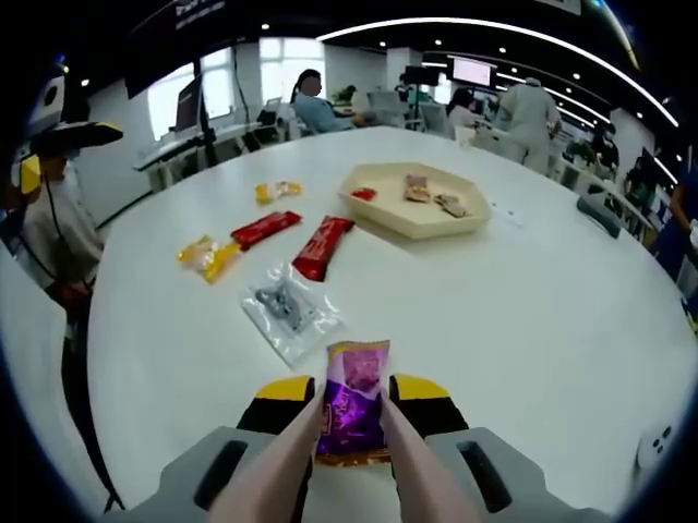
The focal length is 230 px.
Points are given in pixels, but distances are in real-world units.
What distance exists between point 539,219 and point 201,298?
1.677 feet

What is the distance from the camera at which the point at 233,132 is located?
5.231 feet

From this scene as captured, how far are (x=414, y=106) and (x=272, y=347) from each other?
3.973 m

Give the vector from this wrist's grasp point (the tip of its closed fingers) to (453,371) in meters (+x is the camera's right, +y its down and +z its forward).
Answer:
(0.058, 0.015, 0.011)

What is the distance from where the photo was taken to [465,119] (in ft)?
5.586

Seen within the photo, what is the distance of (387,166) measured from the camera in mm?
361

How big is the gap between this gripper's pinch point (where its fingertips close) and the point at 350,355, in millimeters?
15

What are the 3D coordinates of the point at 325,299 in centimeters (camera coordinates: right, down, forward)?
(-2.2, 2.4, 18.6)

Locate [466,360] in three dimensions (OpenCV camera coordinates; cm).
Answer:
(8.2, 6.5, 14.4)

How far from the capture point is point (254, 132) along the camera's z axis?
1.908 meters

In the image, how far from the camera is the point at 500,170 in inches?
20.32

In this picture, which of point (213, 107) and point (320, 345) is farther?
point (213, 107)

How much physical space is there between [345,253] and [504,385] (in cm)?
18.8

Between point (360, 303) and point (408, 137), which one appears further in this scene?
point (408, 137)

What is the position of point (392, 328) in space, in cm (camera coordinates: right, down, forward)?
(2.9, 4.4, 16.8)

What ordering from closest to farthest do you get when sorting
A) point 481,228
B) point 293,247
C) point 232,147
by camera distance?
point 293,247
point 481,228
point 232,147

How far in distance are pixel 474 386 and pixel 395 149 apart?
607mm

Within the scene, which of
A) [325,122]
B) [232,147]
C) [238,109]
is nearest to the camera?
[325,122]

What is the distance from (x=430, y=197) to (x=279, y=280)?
24.9 cm

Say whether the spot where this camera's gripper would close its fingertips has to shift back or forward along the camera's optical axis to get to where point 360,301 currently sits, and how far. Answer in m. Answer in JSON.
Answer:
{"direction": "forward", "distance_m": 0.059}

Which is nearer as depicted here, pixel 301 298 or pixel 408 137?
pixel 301 298

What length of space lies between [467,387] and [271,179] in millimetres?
448

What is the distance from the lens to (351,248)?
23.9 centimetres

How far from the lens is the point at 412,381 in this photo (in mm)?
91

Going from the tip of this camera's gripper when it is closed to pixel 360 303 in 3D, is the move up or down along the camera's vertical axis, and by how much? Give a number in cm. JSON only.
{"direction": "up", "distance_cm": 2.8}

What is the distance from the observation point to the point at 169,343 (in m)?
0.146

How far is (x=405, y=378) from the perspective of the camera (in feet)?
0.307
